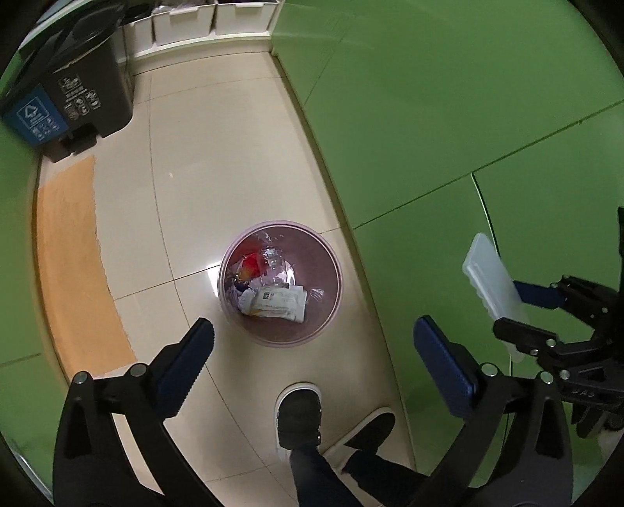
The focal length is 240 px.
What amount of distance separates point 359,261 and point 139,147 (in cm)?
72.4

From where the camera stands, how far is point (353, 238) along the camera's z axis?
617mm

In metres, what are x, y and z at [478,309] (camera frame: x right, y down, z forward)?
(0.274, 0.094, 0.315)

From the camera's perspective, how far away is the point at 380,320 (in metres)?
0.62

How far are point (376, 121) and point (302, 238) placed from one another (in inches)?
10.59

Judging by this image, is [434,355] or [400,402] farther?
[400,402]

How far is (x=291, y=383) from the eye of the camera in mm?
556

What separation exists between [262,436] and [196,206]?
0.64 m

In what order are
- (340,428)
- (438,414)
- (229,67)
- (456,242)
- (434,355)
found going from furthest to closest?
1. (229,67)
2. (340,428)
3. (438,414)
4. (456,242)
5. (434,355)

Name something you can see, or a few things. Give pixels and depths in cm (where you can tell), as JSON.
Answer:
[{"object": "small pink waste bin", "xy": [281, 282], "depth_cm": 55.6}, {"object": "blue recycling label", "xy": [38, 117]}, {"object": "box", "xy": [492, 286], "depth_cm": 13.6}]

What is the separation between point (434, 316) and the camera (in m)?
0.42

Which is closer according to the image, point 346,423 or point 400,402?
point 346,423

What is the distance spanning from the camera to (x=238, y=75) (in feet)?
2.08

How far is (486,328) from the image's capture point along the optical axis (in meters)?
0.30

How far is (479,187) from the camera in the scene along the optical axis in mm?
266

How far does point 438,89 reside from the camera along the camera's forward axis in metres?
0.26

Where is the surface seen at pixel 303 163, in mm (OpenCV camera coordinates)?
(-23, -257, 659)

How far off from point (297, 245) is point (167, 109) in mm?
599
